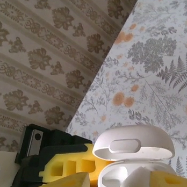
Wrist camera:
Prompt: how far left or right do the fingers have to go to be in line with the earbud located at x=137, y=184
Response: Right: 8 mm

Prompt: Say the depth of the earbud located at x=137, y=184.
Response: ~96 mm

